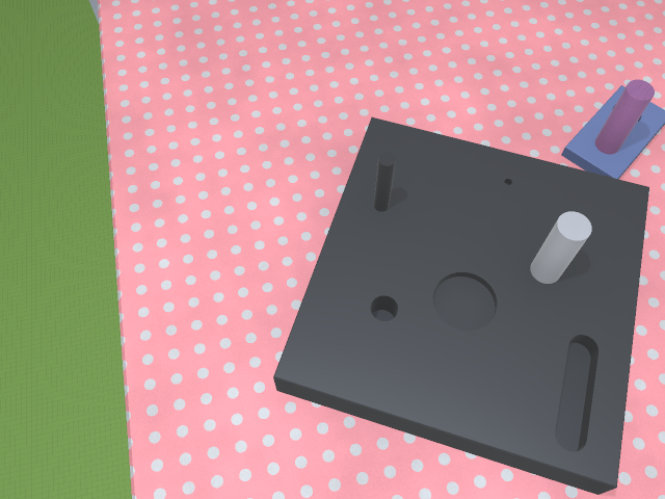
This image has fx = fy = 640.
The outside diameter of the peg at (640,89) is 15 mm.
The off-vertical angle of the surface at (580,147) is 89°.
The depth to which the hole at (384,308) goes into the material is 19 mm.
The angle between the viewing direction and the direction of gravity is 28°.
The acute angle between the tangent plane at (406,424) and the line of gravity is 1°.
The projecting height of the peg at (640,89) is 48 mm.
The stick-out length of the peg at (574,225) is 46 mm.
